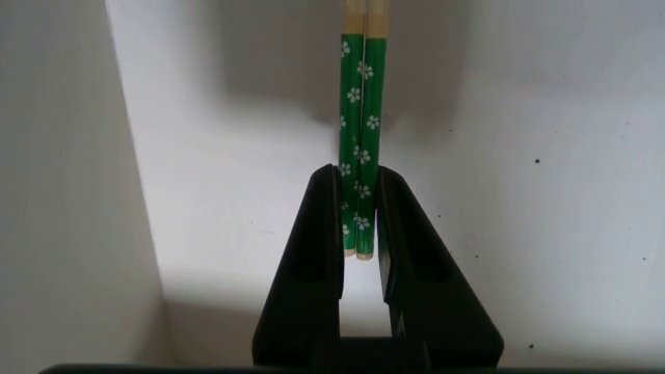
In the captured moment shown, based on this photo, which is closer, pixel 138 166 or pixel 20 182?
pixel 20 182

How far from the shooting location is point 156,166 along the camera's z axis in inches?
6.36

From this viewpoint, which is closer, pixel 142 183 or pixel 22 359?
pixel 22 359

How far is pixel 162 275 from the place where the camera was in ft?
0.641

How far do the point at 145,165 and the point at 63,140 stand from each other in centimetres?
4.4

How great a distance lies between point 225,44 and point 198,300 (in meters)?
0.147

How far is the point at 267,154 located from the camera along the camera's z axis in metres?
0.156

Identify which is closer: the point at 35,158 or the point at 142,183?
the point at 35,158

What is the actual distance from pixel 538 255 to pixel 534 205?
0.030 meters

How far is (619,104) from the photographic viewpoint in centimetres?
13.9

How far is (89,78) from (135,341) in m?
0.134

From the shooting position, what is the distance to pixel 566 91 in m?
0.138

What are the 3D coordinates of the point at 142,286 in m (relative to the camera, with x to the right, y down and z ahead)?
(-0.100, 0.054, 0.180)

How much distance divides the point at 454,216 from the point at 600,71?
82 millimetres

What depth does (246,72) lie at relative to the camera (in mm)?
140

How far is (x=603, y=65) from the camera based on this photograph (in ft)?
0.438

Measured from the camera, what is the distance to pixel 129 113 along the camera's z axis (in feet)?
0.490

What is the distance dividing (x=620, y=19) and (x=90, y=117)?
20.3 cm

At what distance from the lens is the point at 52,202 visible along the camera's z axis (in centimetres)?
11.8

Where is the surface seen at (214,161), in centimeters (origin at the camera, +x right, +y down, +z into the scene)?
(-5.4, -1.1, 15.8)

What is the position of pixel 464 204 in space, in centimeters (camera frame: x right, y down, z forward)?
(6.3, 0.9, 16.1)
